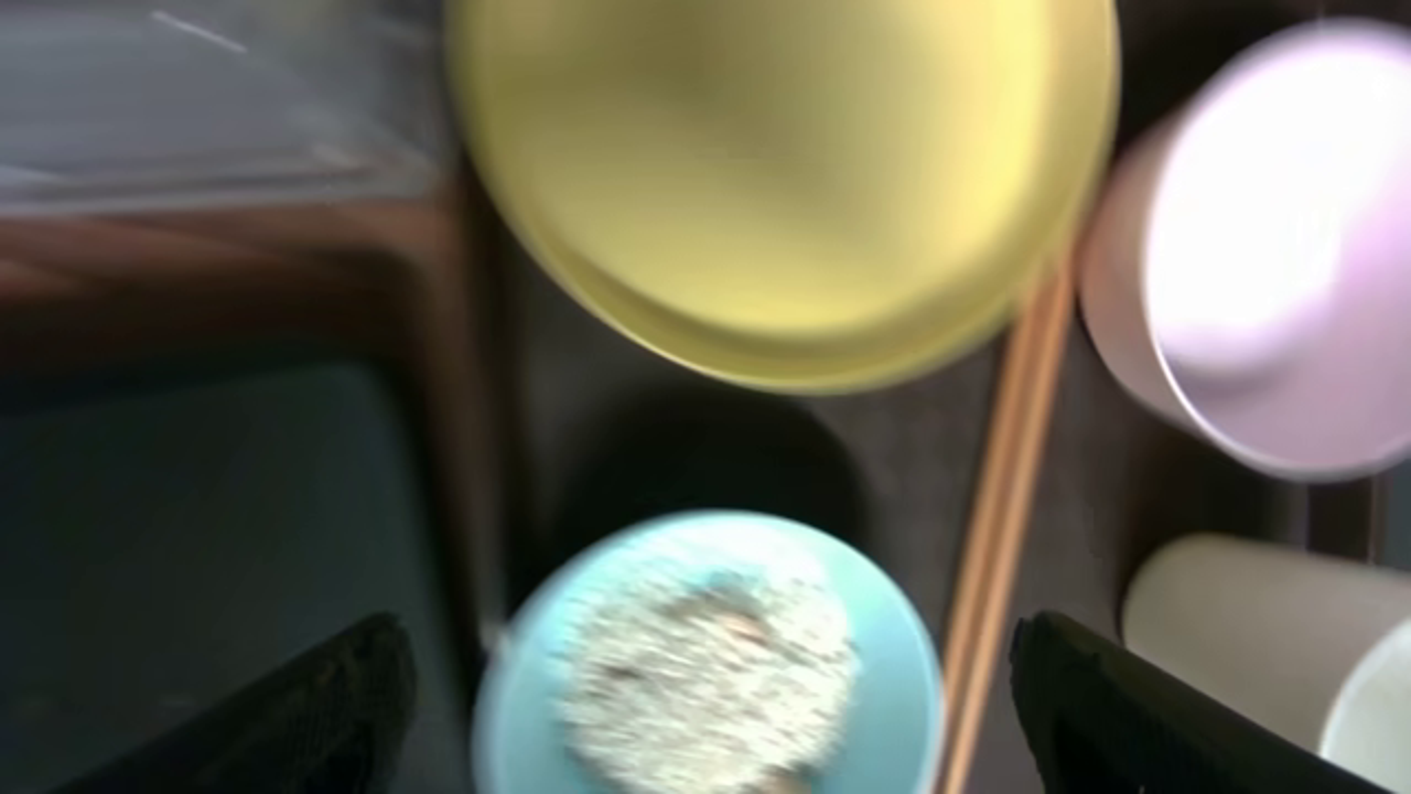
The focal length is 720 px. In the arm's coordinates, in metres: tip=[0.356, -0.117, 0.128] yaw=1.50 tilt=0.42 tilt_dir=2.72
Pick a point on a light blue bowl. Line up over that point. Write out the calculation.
Light blue bowl: at (874, 759)
Where the gripper would land: (644, 480)
Gap right in the image ~ 0.070 m
Gap up in the image ~ -0.086 m
Image right, in the arm's axes = (cos(yaw), sin(yaw)) = (cos(1.50), sin(1.50)) = (0.071, 0.997)
Image up, in the arm's axes = (-sin(yaw), cos(yaw)) = (-0.997, 0.071)
Move = gap right * image right + gap up * image up = 0.070 * (0.071, 0.997) + (-0.086) * (-0.997, 0.071) = (0.091, 0.064) m
New position = tip + move = (0.356, -0.117) + (0.091, 0.064) = (0.447, -0.053) m
Length of the move = sqrt(0.091**2 + 0.064**2) = 0.111 m
Lined up already (within 0.02 m)? 0.111 >= 0.02, so no
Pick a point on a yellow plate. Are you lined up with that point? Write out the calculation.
Yellow plate: at (790, 173)
Where the gripper would land: (644, 480)
Gap right in the image ~ 0.044 m
Gap up in the image ~ 0.095 m
Image right, in the arm's axes = (cos(yaw), sin(yaw)) = (cos(1.50), sin(1.50)) = (0.071, 0.997)
Image up, in the arm's axes = (-sin(yaw), cos(yaw)) = (-0.997, 0.071)
Move = gap right * image right + gap up * image up = 0.044 * (0.071, 0.997) + 0.095 * (-0.997, 0.071) = (-0.092, 0.051) m
New position = tip + move = (0.356, -0.117) + (-0.092, 0.051) = (0.264, -0.066) m
Length of the move = sqrt((-0.092)**2 + 0.051**2) = 0.105 m
Lined up (within 0.02 m)? 0.105 >= 0.02, so no
